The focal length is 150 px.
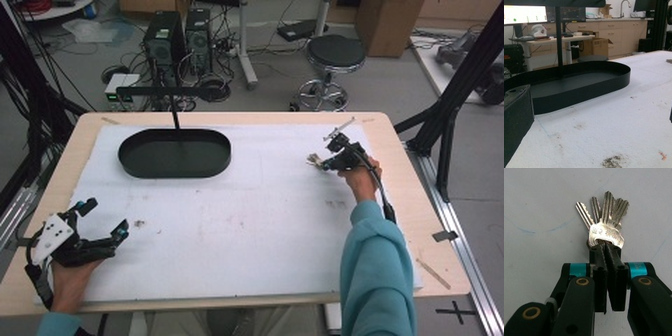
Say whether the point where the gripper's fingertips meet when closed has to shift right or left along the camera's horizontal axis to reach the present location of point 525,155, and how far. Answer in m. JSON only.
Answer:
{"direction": "left", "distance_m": 0.079}

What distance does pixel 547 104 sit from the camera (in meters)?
0.245

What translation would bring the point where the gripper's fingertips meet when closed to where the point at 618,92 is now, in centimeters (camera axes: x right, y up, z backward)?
(5.4, -0.9, -20.1)

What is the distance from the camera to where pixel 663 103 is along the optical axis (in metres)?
0.267

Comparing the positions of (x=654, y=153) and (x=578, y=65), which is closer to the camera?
(x=654, y=153)

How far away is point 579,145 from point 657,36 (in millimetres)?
1648

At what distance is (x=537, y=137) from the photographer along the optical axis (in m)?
0.196

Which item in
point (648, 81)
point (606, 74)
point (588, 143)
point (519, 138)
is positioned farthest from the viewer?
point (606, 74)

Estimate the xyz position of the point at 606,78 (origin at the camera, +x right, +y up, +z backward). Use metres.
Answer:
(0.048, 0.015, -0.396)

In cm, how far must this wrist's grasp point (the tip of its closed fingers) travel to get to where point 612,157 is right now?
8.9

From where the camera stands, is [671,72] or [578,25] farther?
[578,25]

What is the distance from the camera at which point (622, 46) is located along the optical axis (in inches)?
124.79

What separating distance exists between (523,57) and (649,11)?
2801mm

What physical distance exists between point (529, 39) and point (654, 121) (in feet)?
4.848

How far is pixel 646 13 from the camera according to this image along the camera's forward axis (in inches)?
132.27

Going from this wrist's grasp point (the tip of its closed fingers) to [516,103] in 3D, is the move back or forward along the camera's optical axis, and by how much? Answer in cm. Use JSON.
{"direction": "back", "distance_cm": 4.1}

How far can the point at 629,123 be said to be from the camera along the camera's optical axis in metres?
0.217

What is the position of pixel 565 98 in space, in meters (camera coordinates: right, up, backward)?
(-0.037, -0.024, -0.258)

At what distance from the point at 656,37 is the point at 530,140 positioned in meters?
1.657

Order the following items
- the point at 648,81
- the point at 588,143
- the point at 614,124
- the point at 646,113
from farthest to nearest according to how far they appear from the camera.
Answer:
the point at 648,81
the point at 646,113
the point at 614,124
the point at 588,143

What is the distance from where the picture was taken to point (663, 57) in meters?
0.597

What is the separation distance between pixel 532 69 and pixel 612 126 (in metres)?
1.724

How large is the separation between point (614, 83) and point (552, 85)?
0.144 metres

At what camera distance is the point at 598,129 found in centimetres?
20.6

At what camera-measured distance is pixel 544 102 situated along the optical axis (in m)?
0.241

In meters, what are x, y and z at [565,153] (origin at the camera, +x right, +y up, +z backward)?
(-0.025, -0.078, -0.170)

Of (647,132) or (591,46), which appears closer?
(647,132)
